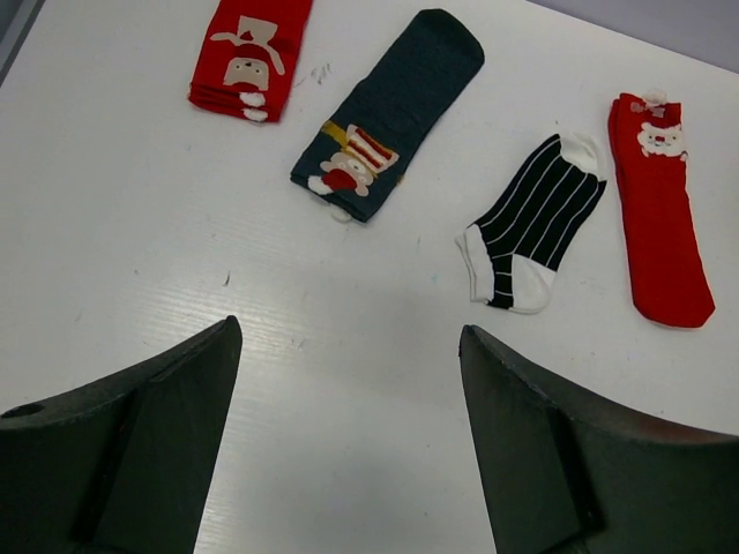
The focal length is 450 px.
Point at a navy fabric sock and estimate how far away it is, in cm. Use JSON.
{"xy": [360, 155], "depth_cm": 40.2}
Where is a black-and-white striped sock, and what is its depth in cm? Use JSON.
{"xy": [514, 247], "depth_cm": 40.8}
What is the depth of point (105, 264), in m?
0.351
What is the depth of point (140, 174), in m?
0.373
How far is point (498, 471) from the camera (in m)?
0.108
